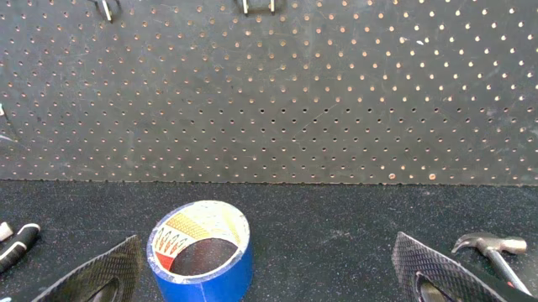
Input: side-to-side offset of the cropped hammer at <492, 246> from fingertips
A) 8.5 inches to the left
B) 8.5 inches to the right
Output: B
Input: If the jaws kept going straight ahead, would they pass within 0.5 inches of the pegboard at <269, 101>?
A) Yes
B) No
Output: B
Input: how far the tape roll at <203, 288> from gripper fingers
A) 22.4 inches
B) 5.3 inches
C) 10.9 inches
Output: B
